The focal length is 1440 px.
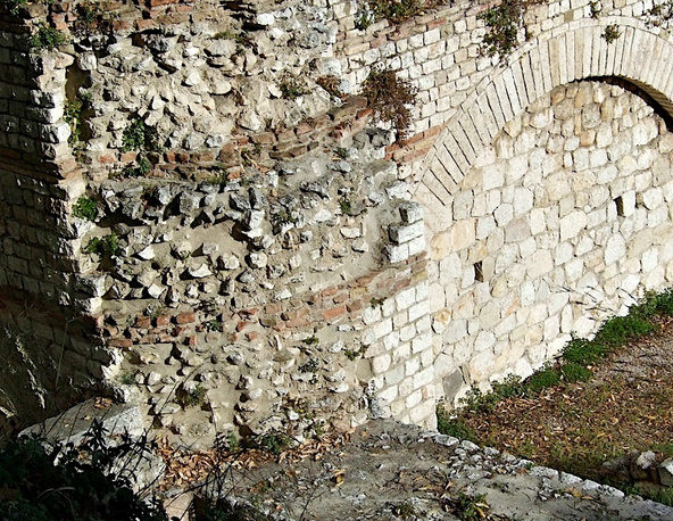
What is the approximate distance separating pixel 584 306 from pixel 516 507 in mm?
3948

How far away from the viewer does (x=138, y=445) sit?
5924 millimetres

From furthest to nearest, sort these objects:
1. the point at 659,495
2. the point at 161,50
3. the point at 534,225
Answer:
1. the point at 534,225
2. the point at 659,495
3. the point at 161,50

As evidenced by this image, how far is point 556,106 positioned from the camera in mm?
9744

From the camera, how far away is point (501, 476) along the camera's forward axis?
6.73 metres

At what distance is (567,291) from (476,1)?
2.34 meters

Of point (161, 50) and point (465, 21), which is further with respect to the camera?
point (465, 21)

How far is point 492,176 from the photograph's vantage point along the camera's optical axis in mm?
9375

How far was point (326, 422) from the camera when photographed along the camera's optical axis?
7.13 metres

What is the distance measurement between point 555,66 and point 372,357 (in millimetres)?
3016

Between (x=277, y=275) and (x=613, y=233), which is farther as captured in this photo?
(x=613, y=233)

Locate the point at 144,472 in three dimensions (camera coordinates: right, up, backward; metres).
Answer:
(-0.89, -0.99, -6.78)

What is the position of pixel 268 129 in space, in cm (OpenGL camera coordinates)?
(-33, 65, -708)

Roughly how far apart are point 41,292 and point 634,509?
3061mm

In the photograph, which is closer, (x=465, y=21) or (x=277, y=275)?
(x=277, y=275)

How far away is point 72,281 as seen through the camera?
22.9 ft

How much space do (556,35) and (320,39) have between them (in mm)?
2693

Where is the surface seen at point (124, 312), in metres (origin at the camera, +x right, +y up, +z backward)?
(-1.01, -0.25, -6.92)

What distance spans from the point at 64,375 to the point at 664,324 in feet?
16.1

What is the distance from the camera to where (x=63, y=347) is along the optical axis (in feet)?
23.7

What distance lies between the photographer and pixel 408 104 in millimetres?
8570

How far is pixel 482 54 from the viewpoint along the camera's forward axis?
895 cm

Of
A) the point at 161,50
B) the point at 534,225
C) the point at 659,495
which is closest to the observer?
the point at 161,50
